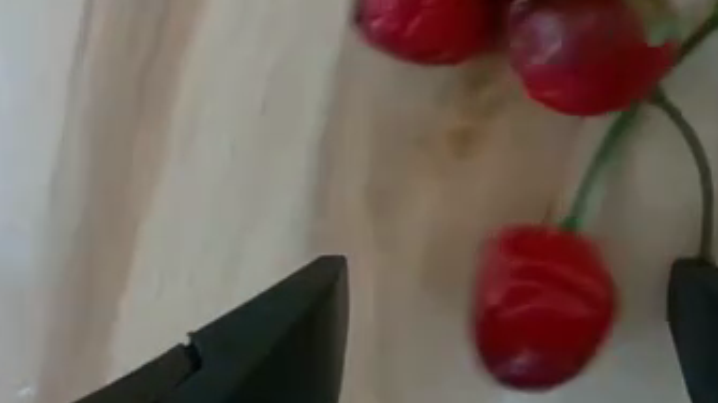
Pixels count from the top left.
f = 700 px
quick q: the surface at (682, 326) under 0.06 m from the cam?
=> no
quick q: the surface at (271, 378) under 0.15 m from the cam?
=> yes
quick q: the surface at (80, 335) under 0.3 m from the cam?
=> yes
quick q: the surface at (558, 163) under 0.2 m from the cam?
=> yes
